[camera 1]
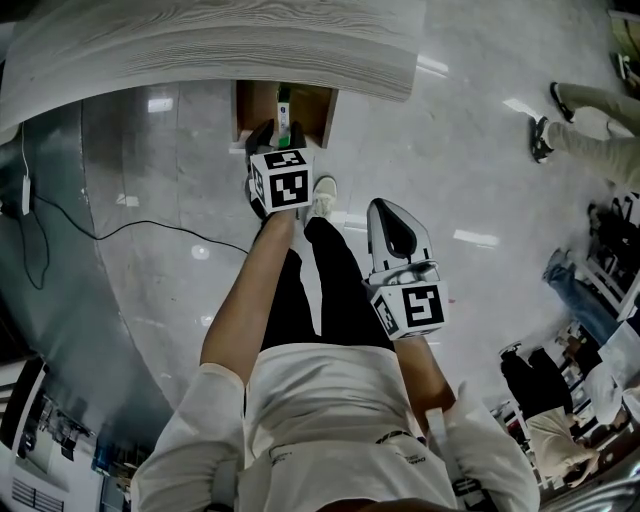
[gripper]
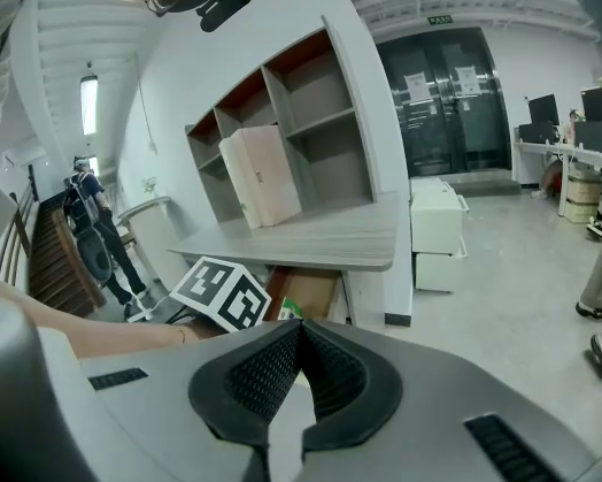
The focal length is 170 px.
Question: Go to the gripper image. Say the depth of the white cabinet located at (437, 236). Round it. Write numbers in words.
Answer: Seventy-five centimetres

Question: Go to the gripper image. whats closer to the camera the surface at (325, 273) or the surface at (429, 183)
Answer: The surface at (325, 273)

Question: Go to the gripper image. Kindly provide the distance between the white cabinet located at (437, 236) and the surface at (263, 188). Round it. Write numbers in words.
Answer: Eighty-six centimetres

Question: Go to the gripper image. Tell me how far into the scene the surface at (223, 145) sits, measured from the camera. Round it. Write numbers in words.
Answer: Fifty-one centimetres

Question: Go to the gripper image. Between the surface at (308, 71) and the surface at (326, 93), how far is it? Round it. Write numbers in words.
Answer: Twelve centimetres

